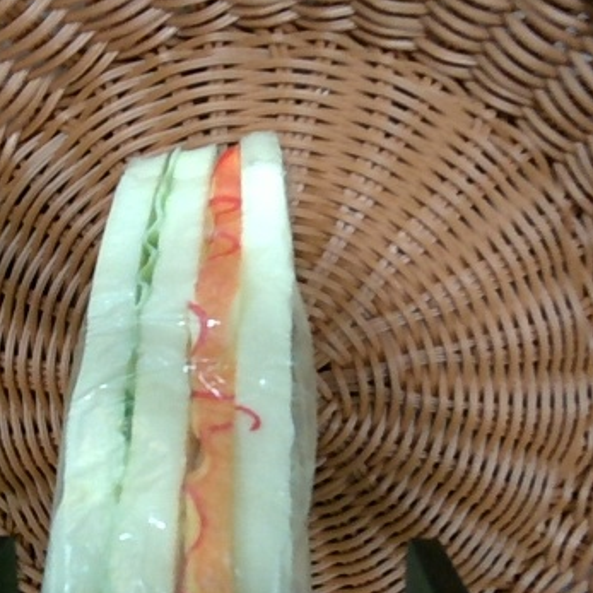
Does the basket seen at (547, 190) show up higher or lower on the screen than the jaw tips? Higher.
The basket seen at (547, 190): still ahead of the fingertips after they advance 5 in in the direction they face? No.
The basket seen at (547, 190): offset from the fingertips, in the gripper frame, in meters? 0.099 to the right; 0.090 up; 0.055 forward
